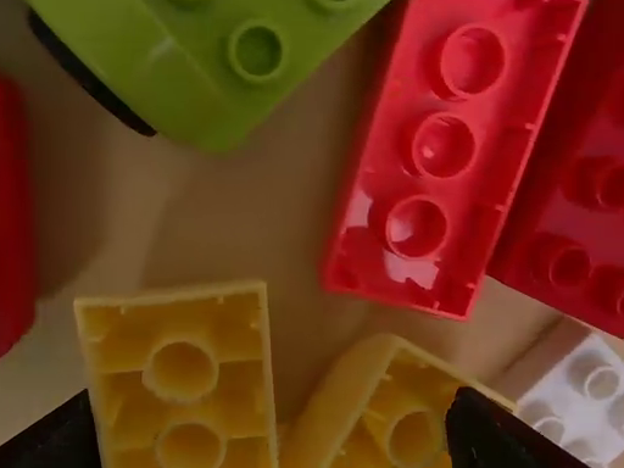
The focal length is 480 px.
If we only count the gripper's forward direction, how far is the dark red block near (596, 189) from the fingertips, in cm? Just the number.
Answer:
1
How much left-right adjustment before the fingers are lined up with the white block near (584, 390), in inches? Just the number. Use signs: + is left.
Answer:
-3
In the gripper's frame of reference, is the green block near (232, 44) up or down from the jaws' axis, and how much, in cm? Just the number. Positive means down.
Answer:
-7
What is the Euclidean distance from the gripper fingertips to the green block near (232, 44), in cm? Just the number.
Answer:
7
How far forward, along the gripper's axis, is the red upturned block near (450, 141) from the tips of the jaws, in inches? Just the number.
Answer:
1
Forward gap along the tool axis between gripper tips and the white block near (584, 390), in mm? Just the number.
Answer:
14
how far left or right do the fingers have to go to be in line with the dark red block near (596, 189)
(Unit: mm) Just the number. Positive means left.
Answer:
-57
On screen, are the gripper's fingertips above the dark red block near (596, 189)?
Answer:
no
